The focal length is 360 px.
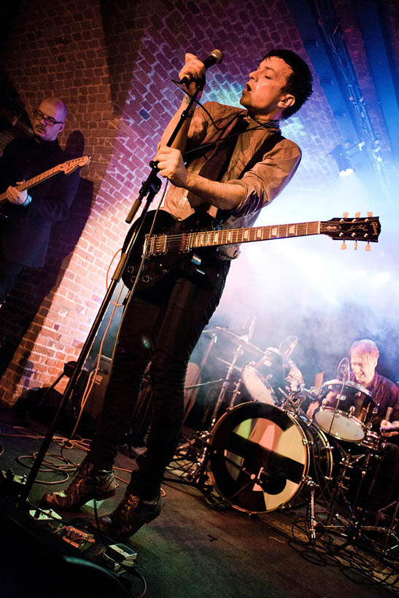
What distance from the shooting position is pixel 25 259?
3734 mm

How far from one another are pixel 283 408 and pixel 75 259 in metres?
2.90

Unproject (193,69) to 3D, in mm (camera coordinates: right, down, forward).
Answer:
(-28, -1113, 1769)

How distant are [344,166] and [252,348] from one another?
372 centimetres

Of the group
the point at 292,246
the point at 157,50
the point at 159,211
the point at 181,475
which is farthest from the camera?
the point at 292,246

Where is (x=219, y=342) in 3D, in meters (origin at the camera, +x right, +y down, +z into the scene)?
(0.37, 0.81, 6.79)

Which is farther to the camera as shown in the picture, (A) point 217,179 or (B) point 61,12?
(B) point 61,12

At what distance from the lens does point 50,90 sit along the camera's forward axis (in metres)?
5.18

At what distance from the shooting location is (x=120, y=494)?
7.74 ft

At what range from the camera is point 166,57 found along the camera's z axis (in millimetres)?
4488

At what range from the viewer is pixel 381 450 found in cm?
415

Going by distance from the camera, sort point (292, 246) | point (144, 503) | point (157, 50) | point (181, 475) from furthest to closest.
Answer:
point (292, 246), point (157, 50), point (181, 475), point (144, 503)

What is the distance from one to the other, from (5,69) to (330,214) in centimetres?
661

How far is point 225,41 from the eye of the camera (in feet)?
15.6

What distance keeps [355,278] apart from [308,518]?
6.73m

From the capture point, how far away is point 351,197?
7746 millimetres

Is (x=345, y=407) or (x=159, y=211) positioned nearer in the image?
(x=159, y=211)

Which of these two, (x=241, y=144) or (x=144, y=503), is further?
(x=241, y=144)

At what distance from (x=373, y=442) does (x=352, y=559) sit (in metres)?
1.48

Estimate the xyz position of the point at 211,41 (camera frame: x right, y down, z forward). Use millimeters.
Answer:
(151, -3326, 4703)

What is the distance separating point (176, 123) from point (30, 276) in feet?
10.9

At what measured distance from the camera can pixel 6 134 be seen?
5.42 metres

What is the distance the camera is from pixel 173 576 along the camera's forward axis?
5.13ft
